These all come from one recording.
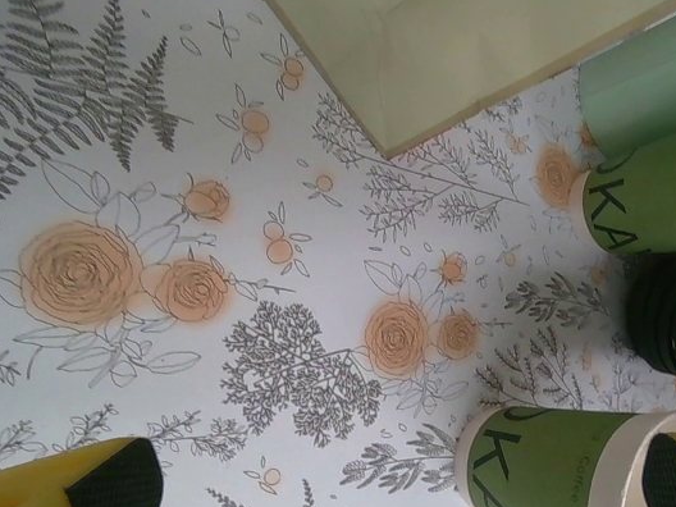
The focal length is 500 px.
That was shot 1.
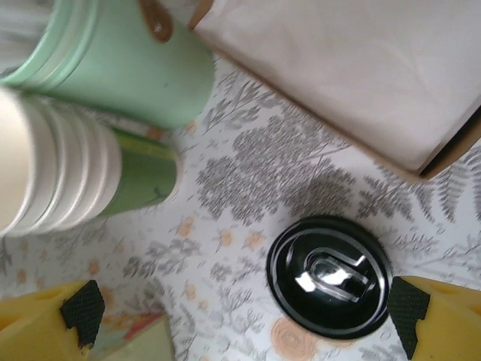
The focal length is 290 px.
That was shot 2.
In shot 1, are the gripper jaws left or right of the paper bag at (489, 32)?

left

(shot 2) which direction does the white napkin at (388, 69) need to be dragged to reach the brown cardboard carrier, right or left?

right

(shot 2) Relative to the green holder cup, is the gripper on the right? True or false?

True

